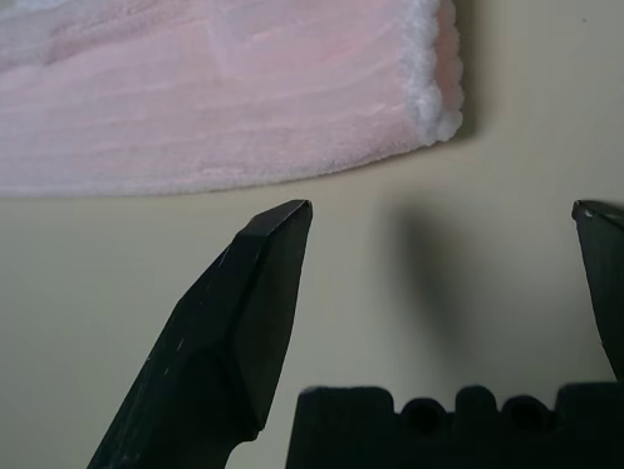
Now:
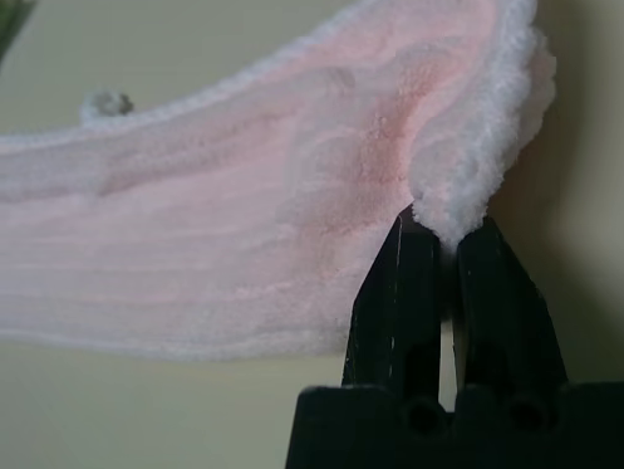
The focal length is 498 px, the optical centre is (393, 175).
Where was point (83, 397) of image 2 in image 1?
[57, 233]
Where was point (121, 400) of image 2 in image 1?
[89, 228]
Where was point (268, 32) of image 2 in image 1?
out of view
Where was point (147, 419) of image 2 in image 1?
[113, 238]
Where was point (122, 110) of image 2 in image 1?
out of view
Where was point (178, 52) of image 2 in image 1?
out of view
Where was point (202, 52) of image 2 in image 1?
out of view
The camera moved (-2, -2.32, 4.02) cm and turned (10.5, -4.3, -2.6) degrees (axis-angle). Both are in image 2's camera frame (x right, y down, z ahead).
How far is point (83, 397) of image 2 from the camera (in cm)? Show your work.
Match in image 1: (57, 233)
Lens distortion: too large to triangulate
Estimated depth ≈ 18.5 cm
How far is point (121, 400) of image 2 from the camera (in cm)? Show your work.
Match in image 1: (89, 228)
Lens distortion: small
Corrected for the turn = (89, 228) rotated by (-10.5, 4.3, 2.6) degrees = (125, 306)
Shift in y = 306 - 400 = -94 px
Pixels from centre = 306 - 175 = 131 px
Depth = (focal length × move down - pixels from centre × move ahead) / shift = (498 × (-2.32) - 131 × 4.02) / (-94) = (-1155.36 - 526.62) / (-94) = -1681.98 / (-94) = 17.9 cm
